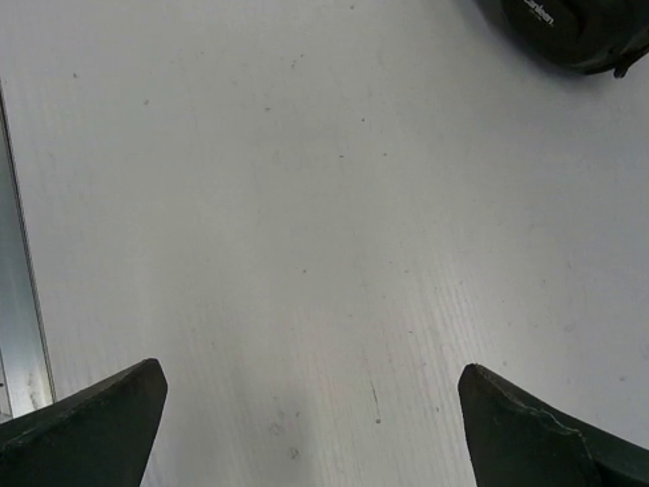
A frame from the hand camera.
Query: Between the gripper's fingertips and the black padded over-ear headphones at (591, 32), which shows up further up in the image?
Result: the black padded over-ear headphones at (591, 32)
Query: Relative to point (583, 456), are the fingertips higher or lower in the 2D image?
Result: higher
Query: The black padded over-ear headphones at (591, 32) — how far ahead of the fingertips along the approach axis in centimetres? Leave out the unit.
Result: 23.0
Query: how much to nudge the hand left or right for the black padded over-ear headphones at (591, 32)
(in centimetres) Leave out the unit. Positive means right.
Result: 15.1
